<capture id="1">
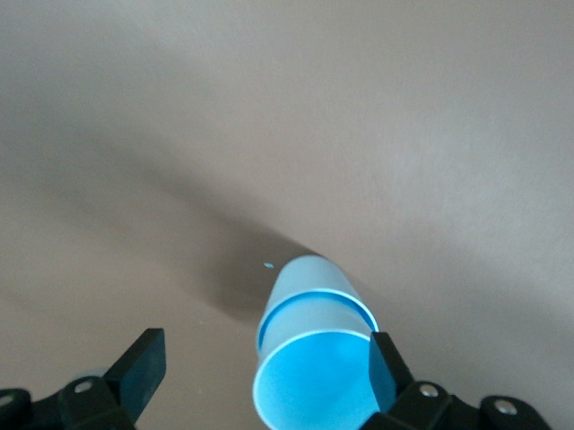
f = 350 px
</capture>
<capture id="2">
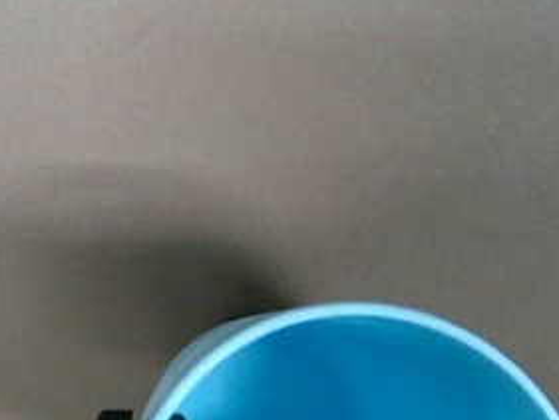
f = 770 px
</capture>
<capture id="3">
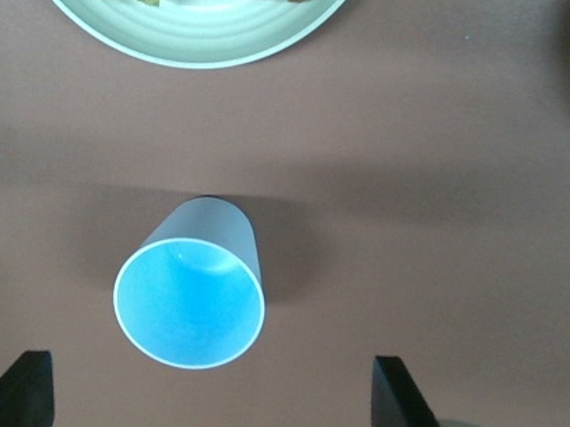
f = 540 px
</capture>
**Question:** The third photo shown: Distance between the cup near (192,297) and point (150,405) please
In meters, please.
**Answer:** 0.121 metres

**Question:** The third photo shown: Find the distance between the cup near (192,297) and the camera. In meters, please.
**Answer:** 0.335 metres

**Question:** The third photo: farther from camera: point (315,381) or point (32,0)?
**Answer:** Point (315,381)

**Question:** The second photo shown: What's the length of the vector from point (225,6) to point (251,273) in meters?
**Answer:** 0.064 metres

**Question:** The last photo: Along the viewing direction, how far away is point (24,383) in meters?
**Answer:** 0.131 metres

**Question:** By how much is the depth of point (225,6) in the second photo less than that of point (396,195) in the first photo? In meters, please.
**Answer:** 0.113 metres

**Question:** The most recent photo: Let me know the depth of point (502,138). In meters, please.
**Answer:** 0.323 metres

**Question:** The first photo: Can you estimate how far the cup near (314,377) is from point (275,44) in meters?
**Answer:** 0.220 metres

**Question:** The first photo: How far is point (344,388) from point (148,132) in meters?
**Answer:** 0.219 metres

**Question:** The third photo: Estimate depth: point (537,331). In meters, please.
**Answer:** 0.374 metres

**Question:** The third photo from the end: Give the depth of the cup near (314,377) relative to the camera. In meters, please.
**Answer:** 0.200 metres

